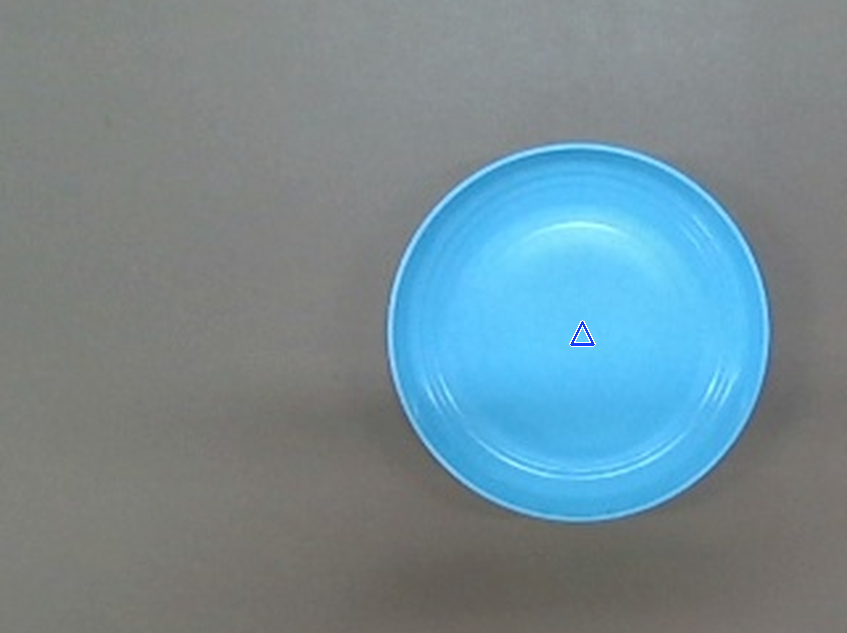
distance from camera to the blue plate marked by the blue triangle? 0.546 m.
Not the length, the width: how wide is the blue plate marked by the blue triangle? 0.196 m.
